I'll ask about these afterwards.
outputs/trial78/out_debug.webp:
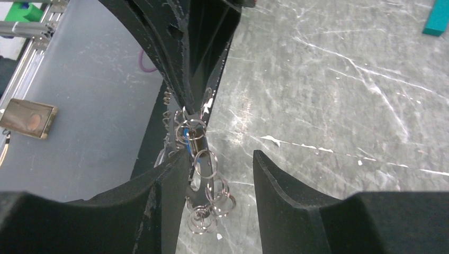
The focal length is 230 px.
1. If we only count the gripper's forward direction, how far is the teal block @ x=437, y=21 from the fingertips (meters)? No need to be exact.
About 0.27 m
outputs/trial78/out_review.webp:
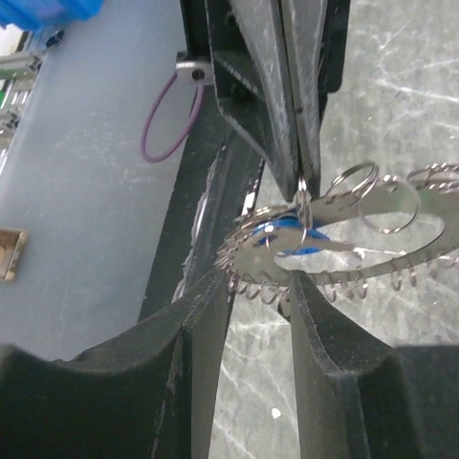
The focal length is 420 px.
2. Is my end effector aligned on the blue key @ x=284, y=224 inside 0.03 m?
Yep
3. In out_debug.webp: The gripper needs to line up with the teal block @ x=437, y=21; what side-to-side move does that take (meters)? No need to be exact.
Right by 0.33 m
